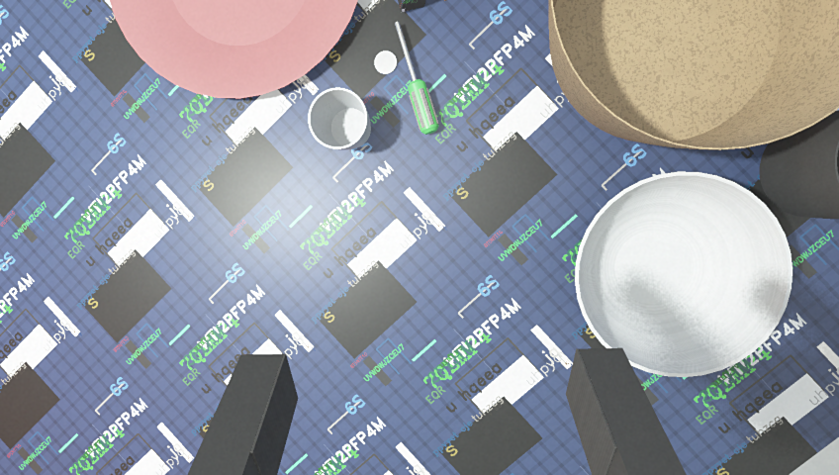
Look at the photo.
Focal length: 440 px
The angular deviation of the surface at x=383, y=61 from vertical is 90°.
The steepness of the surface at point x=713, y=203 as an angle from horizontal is 57°.
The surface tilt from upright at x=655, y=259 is 90°.
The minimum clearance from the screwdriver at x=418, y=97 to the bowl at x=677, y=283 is 16.6 cm.
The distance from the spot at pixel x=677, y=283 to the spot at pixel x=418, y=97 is 30.3 cm.
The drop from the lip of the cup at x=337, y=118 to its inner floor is 4.5 cm.
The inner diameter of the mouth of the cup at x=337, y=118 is 5.0 cm.
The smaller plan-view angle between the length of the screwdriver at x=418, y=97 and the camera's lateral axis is 72°.
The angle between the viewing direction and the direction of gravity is 6°.
